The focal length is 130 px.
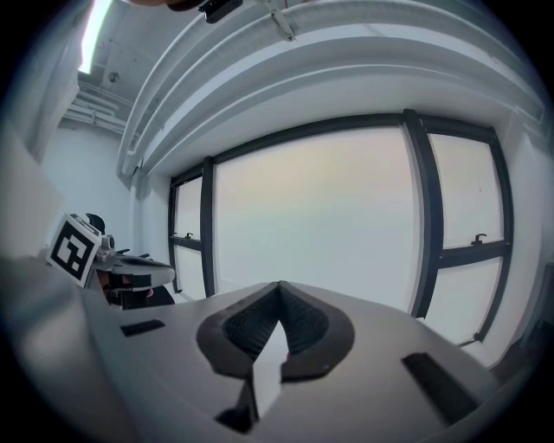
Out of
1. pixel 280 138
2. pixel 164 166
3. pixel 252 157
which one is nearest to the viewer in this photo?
pixel 280 138

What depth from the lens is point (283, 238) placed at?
89.1 cm

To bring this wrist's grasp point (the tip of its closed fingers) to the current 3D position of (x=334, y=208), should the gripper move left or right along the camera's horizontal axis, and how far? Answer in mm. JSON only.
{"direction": "right", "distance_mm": 351}

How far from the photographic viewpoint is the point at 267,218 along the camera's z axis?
954mm

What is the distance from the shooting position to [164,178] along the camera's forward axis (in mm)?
1522

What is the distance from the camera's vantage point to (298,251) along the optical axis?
841 millimetres

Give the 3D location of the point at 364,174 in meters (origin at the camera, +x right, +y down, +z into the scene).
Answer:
(0.524, -0.266, 0.681)

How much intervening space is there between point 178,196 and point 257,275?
1559 millimetres

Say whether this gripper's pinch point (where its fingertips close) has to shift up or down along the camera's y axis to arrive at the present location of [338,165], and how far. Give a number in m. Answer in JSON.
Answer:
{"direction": "up", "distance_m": 0.388}

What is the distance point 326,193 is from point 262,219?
0.489 m

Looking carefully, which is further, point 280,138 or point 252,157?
point 252,157

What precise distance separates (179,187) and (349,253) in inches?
82.98

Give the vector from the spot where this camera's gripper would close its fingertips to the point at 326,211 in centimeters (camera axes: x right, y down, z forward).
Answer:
(30.8, -9.5, 66.9)

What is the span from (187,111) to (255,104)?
2.226 feet

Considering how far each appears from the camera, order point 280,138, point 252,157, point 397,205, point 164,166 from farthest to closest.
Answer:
point 164,166
point 252,157
point 280,138
point 397,205

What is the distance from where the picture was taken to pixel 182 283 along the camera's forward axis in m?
1.485

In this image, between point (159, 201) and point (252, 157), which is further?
point (159, 201)

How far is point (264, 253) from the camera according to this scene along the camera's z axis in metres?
0.951

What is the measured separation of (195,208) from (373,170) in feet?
5.527

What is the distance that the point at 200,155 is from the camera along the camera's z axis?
116.6 cm

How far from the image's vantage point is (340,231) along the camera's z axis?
734 mm

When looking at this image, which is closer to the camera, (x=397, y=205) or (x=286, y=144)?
(x=397, y=205)

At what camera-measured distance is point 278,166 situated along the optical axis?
3.072ft

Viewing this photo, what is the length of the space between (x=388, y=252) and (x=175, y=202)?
7.778ft

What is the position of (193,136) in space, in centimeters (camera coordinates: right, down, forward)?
(-75.9, -73.9, 93.8)

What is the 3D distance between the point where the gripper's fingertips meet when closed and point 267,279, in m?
0.924

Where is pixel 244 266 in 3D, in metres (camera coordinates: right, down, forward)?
(-0.278, 0.405, 1.030)
